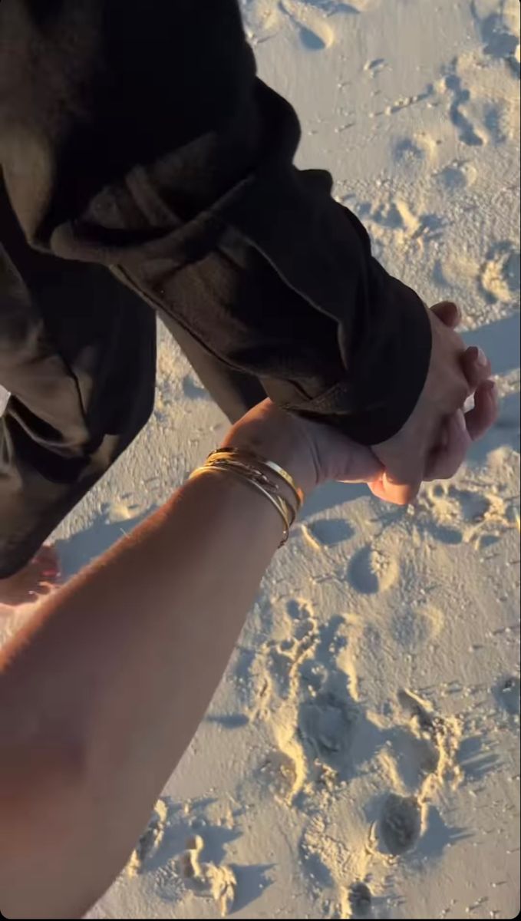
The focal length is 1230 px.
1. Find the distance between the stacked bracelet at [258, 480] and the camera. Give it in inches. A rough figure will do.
about 29 inches
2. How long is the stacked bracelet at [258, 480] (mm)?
about 63 millimeters
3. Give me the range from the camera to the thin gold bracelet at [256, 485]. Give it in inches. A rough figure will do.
about 29 inches
